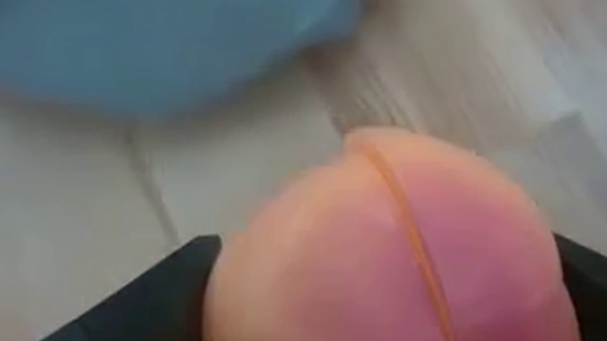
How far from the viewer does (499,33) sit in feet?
0.436

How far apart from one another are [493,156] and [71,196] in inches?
3.86

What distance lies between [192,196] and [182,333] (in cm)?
6.8

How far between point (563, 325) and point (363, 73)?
2.99 inches

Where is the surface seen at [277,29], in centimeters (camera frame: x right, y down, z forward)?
(-0.5, -2.7, 12.5)

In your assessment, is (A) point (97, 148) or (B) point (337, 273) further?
(A) point (97, 148)

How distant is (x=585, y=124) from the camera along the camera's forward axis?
0.125 metres

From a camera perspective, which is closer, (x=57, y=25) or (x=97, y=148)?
(x=57, y=25)

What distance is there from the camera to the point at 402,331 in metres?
0.071

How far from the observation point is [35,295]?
15.8cm

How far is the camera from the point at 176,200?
0.150m

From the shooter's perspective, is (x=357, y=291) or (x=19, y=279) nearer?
(x=357, y=291)

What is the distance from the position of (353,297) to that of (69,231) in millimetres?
104

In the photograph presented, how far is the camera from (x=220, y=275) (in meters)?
0.086

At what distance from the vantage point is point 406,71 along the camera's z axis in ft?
0.452

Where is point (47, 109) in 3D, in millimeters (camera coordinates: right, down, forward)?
(-64, -15, 165)

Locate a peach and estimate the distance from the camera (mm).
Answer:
(394, 321), 72 mm

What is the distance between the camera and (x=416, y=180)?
79 millimetres
